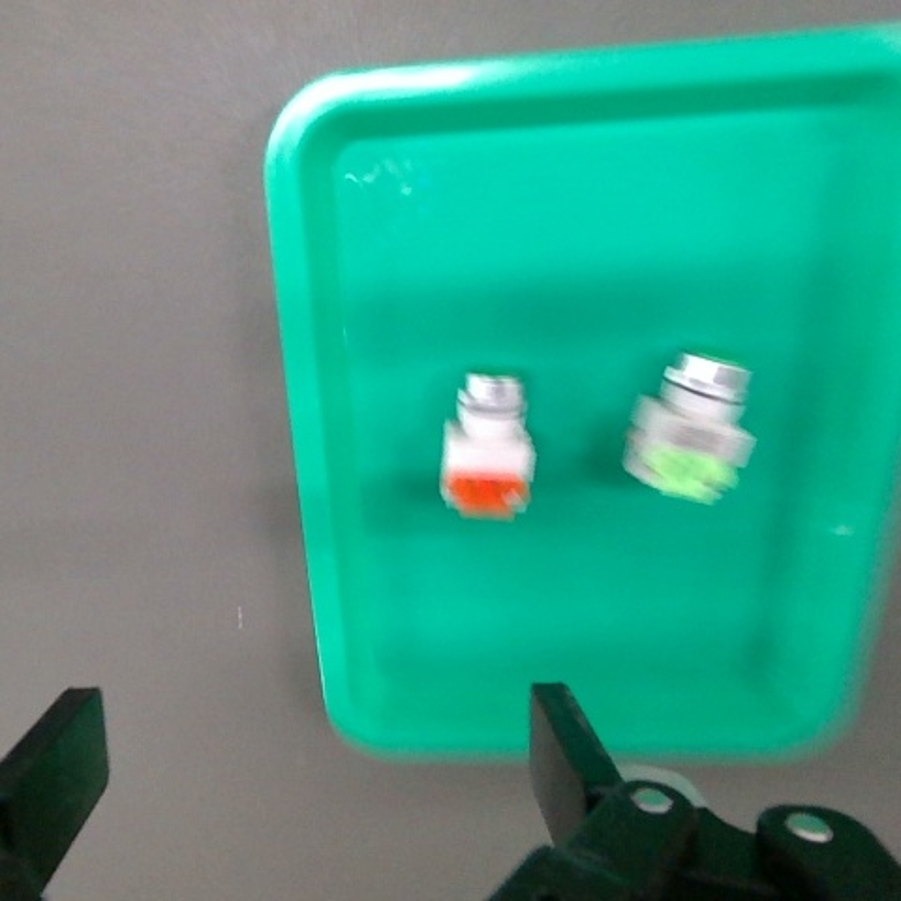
The in-plane displacement between the gripper axis and the green tray @ (x=562, y=220) amounts to 94 mm to the right and 151 mm up.
The along-axis distance from the fingertips to the green tray @ (x=562, y=220) works out to 161 mm.
